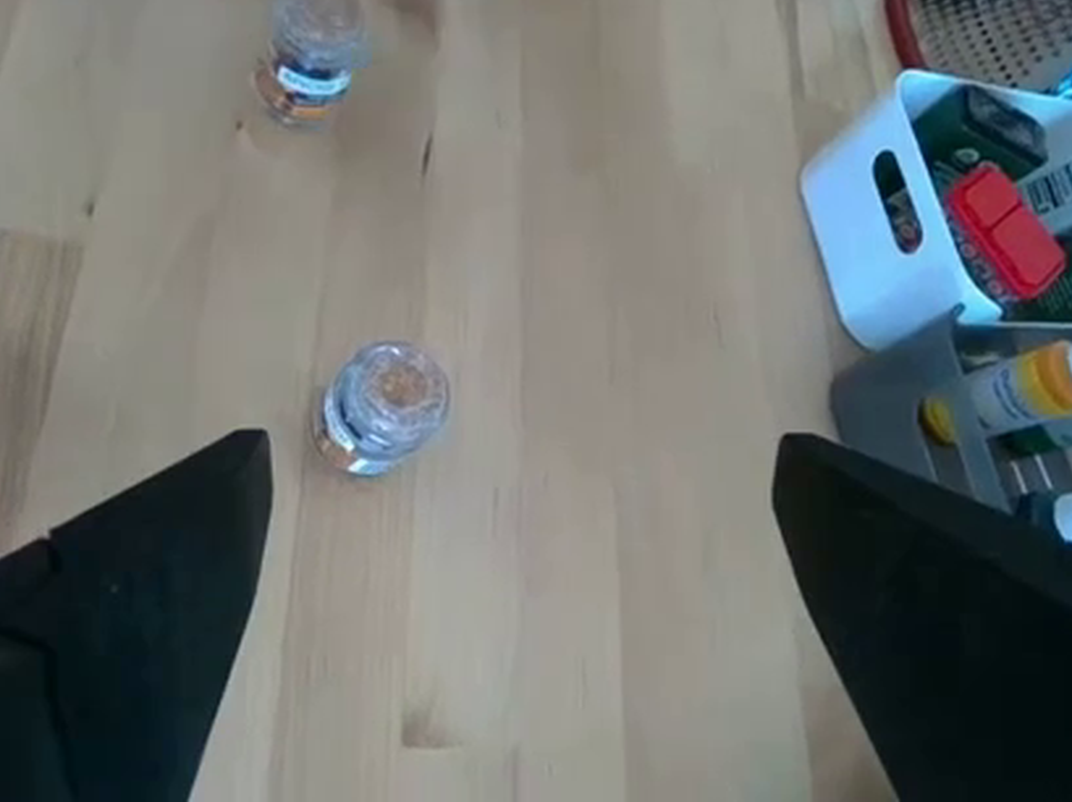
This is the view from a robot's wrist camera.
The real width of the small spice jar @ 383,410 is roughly 3.8 cm.
